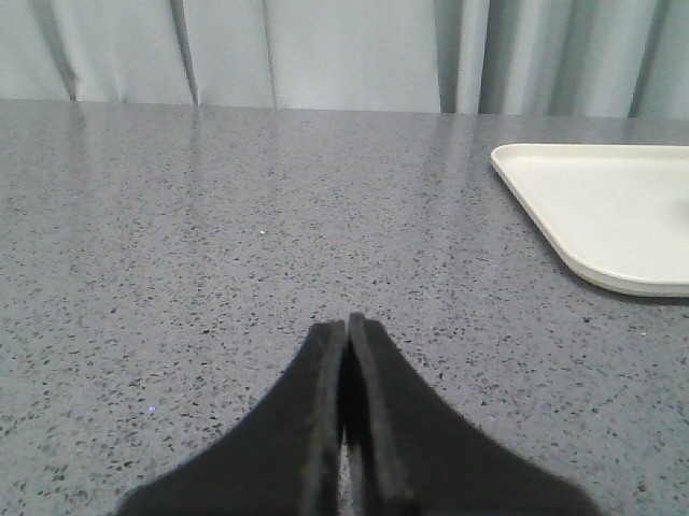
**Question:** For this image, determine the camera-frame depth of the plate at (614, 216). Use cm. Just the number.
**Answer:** 35.1

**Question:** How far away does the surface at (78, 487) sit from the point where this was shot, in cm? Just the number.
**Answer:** 16.5

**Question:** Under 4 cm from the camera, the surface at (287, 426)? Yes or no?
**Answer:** No

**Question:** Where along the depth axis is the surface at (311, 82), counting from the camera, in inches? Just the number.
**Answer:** 23.0

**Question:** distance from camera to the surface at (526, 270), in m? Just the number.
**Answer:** 0.288

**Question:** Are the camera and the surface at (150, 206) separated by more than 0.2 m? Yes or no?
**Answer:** Yes

